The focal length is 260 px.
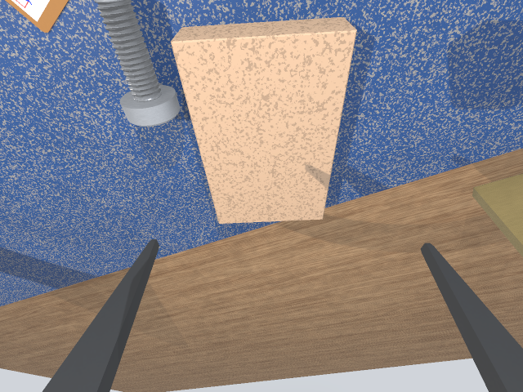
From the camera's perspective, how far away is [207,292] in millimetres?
1815

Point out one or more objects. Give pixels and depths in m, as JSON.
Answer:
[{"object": "bolt", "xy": [137, 68], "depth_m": 0.163}, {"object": "box", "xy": [266, 111], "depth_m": 0.177}]

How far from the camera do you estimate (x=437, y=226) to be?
1319mm

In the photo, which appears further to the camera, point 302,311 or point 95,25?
point 302,311

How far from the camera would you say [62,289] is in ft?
5.78

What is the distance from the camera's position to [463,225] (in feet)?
4.32

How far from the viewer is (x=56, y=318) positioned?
2.12m

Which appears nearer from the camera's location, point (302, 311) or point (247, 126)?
point (247, 126)

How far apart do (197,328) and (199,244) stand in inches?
91.35

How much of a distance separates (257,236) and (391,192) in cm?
66.6

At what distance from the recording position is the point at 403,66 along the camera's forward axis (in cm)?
18.9

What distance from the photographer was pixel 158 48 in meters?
0.18

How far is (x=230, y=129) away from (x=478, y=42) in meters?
0.18

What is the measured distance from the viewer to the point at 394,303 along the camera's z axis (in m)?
1.99

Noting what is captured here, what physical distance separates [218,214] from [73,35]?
0.17 meters

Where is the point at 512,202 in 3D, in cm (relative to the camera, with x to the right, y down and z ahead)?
(97.8, 2.4, 101.7)

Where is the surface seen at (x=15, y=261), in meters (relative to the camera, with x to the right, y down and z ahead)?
(-0.351, 0.094, 0.371)

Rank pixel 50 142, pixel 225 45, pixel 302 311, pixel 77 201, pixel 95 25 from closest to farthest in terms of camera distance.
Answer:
pixel 225 45 → pixel 95 25 → pixel 50 142 → pixel 77 201 → pixel 302 311
